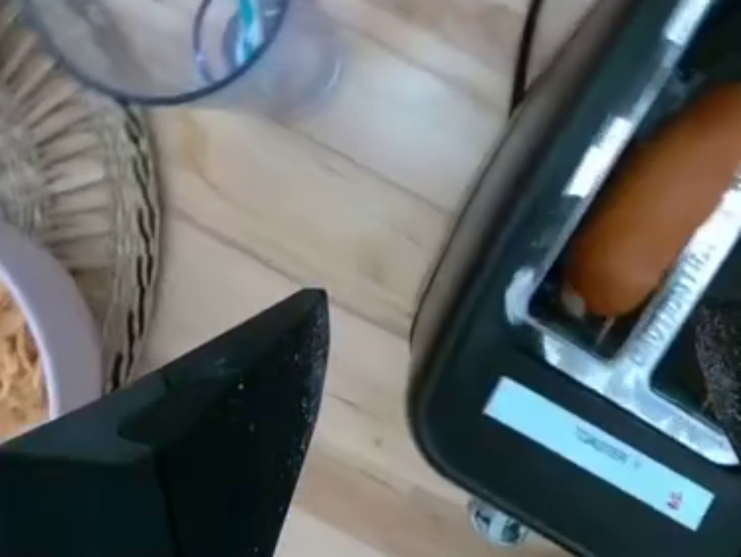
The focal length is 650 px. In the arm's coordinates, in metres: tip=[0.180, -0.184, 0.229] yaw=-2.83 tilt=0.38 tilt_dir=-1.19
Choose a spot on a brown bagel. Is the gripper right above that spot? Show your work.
Brown bagel: at (668, 195)
Spot straight below the gripper: (503, 280)
Offset right in the picture ≈ 0.045 m
Offset up in the picture ≈ 0.023 m
Picture right, in the arm's axes = (cos(yaw), sin(yaw)) = (cos(-2.83), sin(-2.83)) = (-0.952, -0.307)
Picture up, in the arm's axes = (-sin(yaw), cos(yaw)) = (0.307, -0.952)
Move = offset right × picture right + offset up × picture up = 0.045 × (-0.952, -0.307) + 0.023 × (0.307, -0.952) = (-0.036, -0.036) m
Goal = tip + move = (0.180, -0.184) + (-0.036, -0.036) = (0.144, -0.220) m
Distance to move = √((-0.036)² + (-0.036)²) = 0.051 m
Lined up (within 0.02 m)? 0.051 ≥ 0.02, so no
